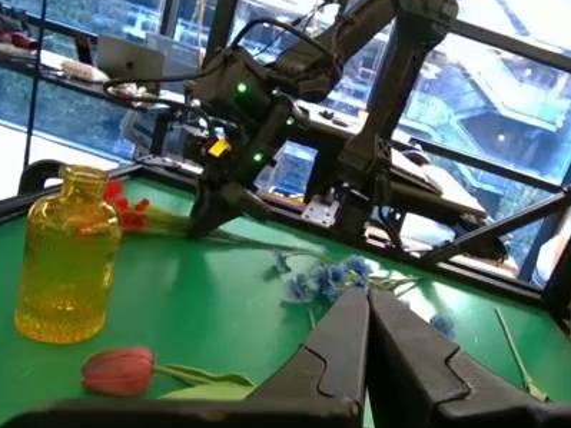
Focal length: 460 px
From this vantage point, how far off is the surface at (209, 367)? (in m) 0.387 m
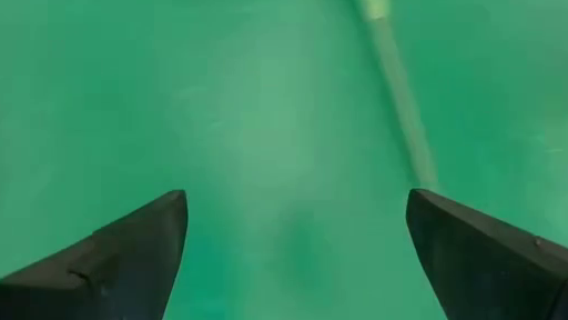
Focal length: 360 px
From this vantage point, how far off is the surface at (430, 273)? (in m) 0.100 m
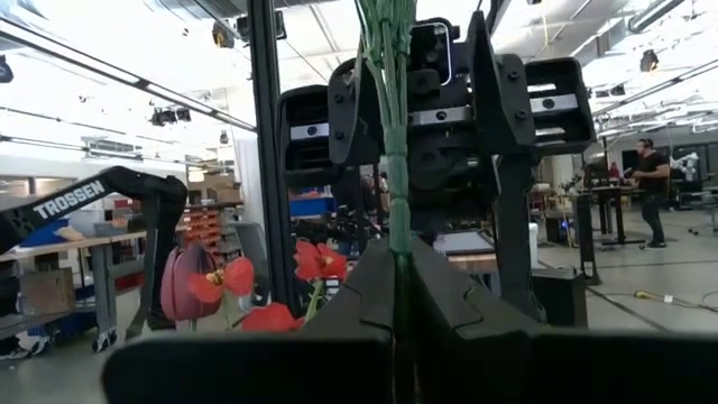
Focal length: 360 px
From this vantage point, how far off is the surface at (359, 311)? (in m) 0.066 m
